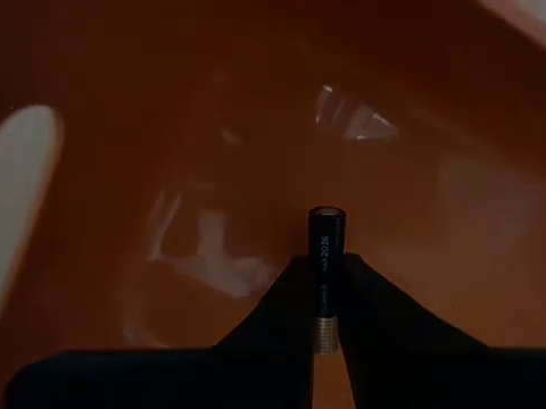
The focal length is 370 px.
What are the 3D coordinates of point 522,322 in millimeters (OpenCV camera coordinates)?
(96, 45, 135)

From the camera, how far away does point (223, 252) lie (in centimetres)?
12.1

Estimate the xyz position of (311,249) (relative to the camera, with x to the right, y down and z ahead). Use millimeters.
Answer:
(10, 12, 98)

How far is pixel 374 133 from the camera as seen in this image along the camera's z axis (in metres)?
0.11

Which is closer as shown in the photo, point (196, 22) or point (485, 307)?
point (196, 22)

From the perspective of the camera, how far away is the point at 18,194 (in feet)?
0.36

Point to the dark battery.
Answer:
(325, 273)

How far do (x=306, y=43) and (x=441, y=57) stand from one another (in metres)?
0.04

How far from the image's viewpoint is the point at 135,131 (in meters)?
0.11

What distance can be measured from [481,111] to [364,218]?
0.05 m

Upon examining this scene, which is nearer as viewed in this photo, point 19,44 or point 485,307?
point 19,44

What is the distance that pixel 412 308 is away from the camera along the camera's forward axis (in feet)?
0.23

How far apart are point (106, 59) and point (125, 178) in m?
0.03

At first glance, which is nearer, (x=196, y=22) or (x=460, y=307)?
(x=196, y=22)

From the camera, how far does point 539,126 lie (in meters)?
0.11

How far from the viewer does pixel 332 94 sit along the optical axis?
109 millimetres

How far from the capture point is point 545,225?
125mm

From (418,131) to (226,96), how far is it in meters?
0.06
